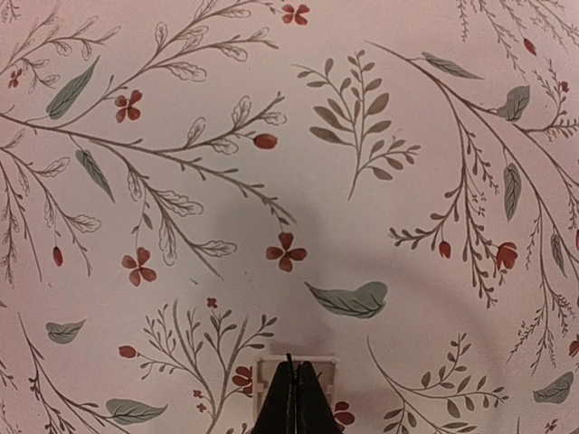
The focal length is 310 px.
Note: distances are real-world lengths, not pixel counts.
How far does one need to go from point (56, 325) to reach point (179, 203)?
0.272 ft

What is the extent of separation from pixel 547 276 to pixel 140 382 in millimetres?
178

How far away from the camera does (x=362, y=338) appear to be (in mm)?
102

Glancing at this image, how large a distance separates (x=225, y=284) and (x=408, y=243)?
2.56 inches

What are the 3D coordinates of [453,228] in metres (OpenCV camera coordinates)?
(0.060, 0.005, 0.102)

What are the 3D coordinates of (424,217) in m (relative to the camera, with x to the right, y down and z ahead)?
(0.047, 0.001, 0.103)

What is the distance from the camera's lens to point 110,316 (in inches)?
4.03

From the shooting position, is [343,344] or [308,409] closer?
[308,409]

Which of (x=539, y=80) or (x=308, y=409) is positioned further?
(x=539, y=80)

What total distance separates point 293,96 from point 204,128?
1.32 inches

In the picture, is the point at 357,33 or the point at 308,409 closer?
the point at 308,409

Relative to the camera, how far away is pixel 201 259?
10.3 cm

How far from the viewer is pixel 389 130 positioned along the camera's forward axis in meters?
0.104

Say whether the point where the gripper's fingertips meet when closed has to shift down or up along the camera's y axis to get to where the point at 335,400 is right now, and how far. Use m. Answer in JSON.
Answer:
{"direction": "down", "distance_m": 0.018}

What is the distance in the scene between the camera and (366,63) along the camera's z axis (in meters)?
0.104

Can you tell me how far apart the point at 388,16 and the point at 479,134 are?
60 mm

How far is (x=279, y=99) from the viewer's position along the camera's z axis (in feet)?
0.342

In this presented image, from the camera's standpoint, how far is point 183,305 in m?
0.102

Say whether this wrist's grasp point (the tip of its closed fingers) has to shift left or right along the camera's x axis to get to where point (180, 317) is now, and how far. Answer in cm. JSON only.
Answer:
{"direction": "left", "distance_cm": 4.1}

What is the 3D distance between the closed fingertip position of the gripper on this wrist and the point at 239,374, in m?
0.023

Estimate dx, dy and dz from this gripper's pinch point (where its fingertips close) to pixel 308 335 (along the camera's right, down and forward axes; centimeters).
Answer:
(0.5, -1.0, 0.8)

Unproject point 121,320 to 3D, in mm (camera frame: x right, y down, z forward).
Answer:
(-65, 41, 102)

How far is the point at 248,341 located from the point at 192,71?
3.99 inches

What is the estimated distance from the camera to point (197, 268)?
0.337ft

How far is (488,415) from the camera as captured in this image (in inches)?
3.93
